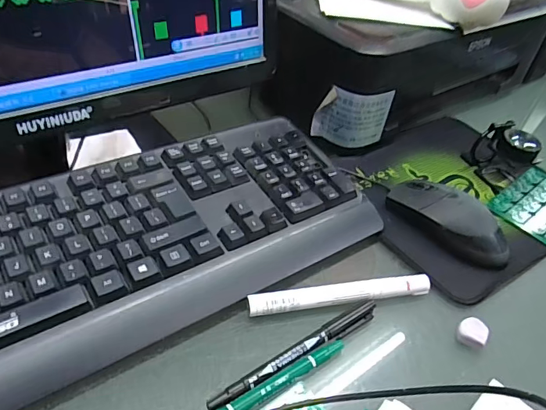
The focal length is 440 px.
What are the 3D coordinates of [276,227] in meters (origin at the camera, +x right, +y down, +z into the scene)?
(0.003, 0.018, 0.357)

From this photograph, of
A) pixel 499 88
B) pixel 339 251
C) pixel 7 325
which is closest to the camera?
pixel 7 325

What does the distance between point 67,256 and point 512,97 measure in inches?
25.35

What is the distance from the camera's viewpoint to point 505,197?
0.457 meters

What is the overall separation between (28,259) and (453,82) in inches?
19.33

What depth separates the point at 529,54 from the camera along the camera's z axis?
2.060 ft

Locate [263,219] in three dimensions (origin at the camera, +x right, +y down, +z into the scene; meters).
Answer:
(-0.008, 0.012, 0.355)

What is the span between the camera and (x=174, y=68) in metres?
0.392

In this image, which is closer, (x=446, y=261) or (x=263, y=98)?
(x=446, y=261)

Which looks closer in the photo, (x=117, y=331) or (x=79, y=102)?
(x=117, y=331)

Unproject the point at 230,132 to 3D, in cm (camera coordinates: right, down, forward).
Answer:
(-4.0, -6.9, 42.7)

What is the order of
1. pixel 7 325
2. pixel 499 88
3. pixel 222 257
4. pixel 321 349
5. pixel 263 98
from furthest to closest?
pixel 499 88 → pixel 263 98 → pixel 222 257 → pixel 321 349 → pixel 7 325

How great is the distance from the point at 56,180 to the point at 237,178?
0.468ft

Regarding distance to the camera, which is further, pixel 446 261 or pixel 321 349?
pixel 446 261

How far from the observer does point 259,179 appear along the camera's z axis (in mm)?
386

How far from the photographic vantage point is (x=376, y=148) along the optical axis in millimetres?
504

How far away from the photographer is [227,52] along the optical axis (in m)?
0.421

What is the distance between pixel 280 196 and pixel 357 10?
26.9cm

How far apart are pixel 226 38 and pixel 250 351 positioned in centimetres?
27.9

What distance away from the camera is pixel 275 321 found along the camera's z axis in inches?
12.40

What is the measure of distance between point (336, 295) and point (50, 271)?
0.650 feet

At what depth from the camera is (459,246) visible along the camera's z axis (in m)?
0.380

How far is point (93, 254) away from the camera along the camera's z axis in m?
0.304
